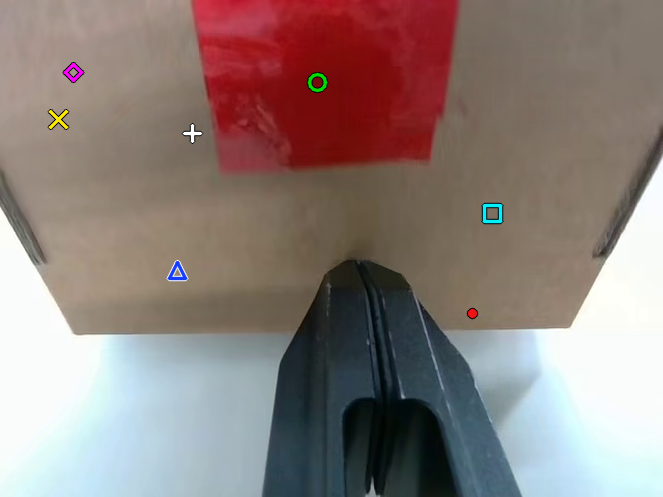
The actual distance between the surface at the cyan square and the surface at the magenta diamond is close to 8.3 centimetres.
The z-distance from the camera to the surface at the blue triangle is 9.1 centimetres.
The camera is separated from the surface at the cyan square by 8.7 centimetres.
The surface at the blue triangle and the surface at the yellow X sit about 3.7 centimetres from each other.
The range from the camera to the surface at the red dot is 10.8 centimetres.
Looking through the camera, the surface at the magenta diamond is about 6.8 centimetres away.
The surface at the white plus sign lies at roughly 7.3 centimetres from the camera.
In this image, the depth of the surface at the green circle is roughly 6.7 centimetres.
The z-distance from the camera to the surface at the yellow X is 7.2 centimetres.
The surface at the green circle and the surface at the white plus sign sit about 2.4 centimetres from each other.
